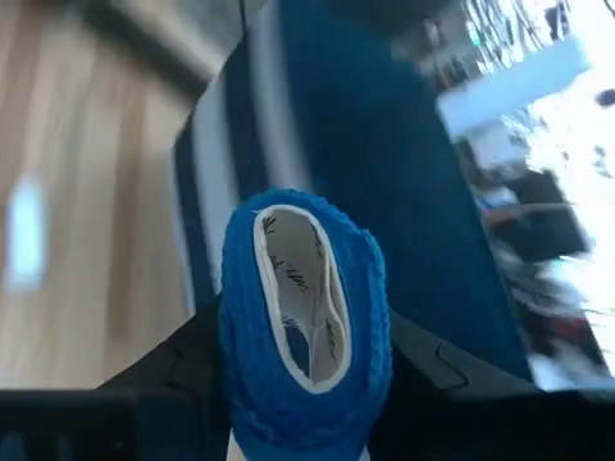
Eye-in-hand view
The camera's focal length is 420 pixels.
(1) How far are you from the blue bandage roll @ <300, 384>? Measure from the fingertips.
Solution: 0.039 meters.
